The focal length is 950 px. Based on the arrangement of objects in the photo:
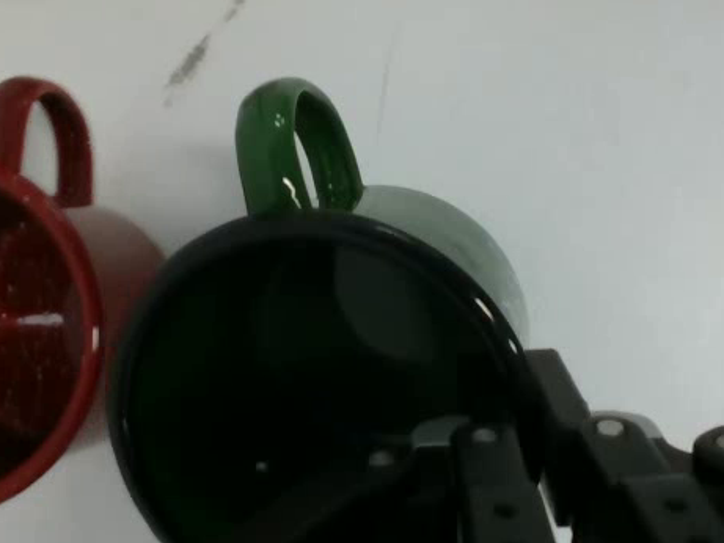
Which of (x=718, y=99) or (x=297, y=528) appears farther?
(x=718, y=99)

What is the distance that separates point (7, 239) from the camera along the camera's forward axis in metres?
0.349

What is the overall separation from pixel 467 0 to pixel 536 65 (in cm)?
3.3

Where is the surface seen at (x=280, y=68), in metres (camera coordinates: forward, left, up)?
(0.343, 0.029, 0.073)

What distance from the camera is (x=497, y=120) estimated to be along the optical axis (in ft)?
1.094

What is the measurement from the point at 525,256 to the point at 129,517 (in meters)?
0.171

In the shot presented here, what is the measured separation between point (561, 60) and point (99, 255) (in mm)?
170

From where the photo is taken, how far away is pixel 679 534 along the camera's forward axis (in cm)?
11.2

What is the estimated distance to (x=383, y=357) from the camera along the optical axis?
256 mm

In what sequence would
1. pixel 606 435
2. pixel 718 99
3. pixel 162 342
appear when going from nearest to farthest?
1. pixel 606 435
2. pixel 162 342
3. pixel 718 99

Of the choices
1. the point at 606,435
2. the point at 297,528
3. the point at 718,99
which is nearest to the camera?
the point at 297,528

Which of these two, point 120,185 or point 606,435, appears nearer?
point 606,435

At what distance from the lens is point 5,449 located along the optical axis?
32.0 centimetres

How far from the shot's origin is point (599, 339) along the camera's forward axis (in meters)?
0.329

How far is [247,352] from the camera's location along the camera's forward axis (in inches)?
9.60

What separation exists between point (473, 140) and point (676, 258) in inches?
3.15

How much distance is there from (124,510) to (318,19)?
191mm

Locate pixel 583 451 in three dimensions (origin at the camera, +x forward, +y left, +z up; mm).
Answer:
(149, -35, -28)

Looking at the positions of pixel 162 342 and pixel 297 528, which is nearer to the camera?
pixel 297 528

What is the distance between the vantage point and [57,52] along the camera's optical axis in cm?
34.8

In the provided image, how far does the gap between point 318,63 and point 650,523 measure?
255 millimetres

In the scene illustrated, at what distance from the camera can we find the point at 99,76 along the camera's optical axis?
0.349 metres

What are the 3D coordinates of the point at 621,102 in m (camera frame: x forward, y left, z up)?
(0.328, -0.089, 0.058)
